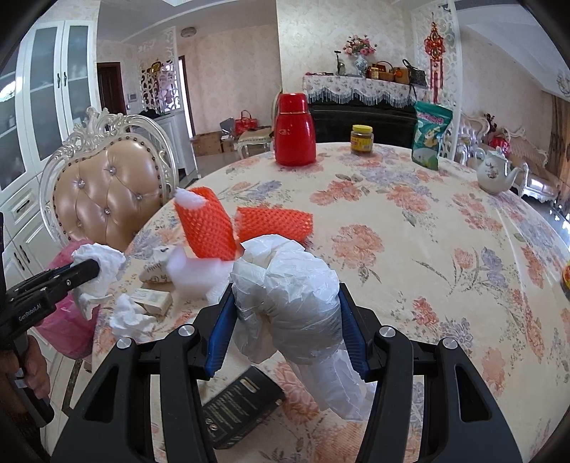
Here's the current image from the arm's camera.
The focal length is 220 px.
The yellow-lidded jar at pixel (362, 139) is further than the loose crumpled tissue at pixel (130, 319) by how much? 51.2 cm
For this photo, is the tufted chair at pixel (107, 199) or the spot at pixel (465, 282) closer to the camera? The spot at pixel (465, 282)
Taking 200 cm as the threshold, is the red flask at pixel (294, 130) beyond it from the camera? No
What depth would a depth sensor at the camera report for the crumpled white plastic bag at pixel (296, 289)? 9.2 cm
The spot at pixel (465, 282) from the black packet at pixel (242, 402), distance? 35.4 cm
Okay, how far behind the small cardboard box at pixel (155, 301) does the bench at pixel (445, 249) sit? 7.3 cm
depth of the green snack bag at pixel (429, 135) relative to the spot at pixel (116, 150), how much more 10.2 cm
